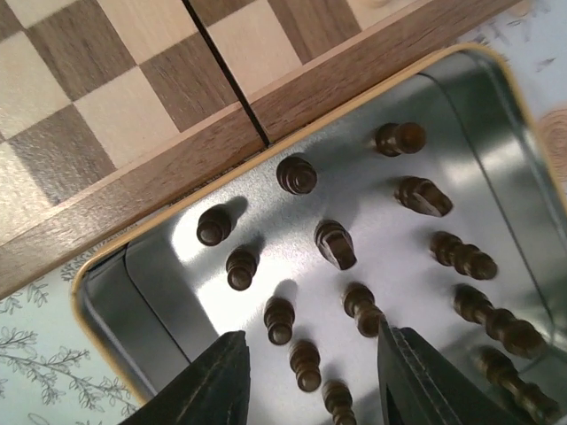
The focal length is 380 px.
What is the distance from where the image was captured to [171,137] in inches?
6.35

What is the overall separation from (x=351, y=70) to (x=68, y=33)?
0.369 feet

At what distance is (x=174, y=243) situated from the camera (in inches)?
7.42

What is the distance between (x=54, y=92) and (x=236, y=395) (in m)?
0.139

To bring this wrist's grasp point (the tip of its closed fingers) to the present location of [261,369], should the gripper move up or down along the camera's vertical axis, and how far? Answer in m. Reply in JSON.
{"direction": "down", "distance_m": 0.049}

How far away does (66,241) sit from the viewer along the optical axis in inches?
6.53

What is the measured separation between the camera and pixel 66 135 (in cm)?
16.0

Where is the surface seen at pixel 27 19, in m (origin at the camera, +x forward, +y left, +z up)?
(0.153, 0.097, 0.073)

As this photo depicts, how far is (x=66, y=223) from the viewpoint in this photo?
16.5cm

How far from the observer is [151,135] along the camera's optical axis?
161mm

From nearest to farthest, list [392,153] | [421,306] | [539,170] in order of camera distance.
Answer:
1. [539,170]
2. [392,153]
3. [421,306]

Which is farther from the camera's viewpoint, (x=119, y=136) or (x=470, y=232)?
(x=470, y=232)

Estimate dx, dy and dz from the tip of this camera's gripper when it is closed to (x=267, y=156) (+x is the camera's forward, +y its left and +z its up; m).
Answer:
(0.040, 0.015, 0.054)

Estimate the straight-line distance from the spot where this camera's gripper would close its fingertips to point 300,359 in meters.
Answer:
0.104

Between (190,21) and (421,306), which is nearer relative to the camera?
(190,21)

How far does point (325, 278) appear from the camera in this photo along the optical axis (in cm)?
19.7

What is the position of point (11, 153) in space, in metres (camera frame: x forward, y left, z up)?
(0.160, 0.108, 0.023)

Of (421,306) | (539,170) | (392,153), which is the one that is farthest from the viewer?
(421,306)

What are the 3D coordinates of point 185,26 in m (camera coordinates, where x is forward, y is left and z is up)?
(0.155, 0.039, 0.074)

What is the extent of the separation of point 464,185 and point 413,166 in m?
0.031

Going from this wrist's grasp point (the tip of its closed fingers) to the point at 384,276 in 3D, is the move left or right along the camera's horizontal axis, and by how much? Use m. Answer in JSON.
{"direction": "right", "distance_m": 0.044}

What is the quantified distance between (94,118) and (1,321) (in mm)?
115

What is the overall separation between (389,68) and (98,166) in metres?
0.129

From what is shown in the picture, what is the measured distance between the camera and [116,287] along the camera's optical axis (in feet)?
0.621

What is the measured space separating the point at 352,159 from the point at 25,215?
14.4 cm

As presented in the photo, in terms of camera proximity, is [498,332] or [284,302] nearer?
[498,332]

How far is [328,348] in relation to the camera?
203mm
